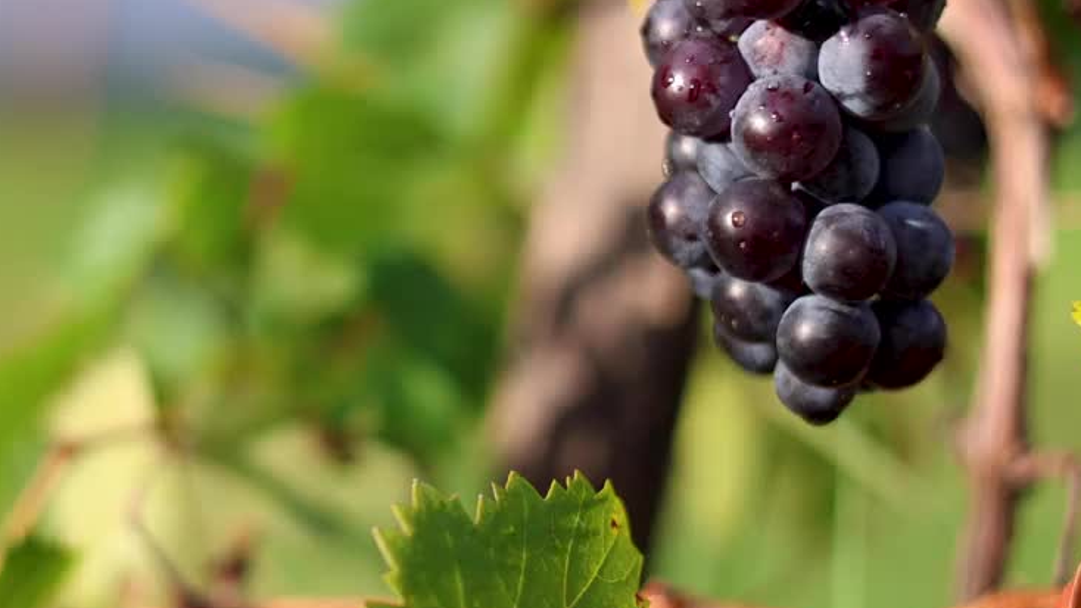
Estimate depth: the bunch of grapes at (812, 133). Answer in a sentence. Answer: The distance from the camera to the bunch of grapes at (812, 133) is 45.3 cm.
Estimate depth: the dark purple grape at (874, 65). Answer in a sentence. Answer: The distance from the camera to the dark purple grape at (874, 65) is 45.3 cm.
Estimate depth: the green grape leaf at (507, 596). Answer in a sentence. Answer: The distance from the camera to the green grape leaf at (507, 596) is 45.6 cm.
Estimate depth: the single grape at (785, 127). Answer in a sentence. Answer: The distance from the camera to the single grape at (785, 127) is 45.4 cm.
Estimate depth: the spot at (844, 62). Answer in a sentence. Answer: The distance from the camera to the spot at (844, 62) is 45.5 cm.
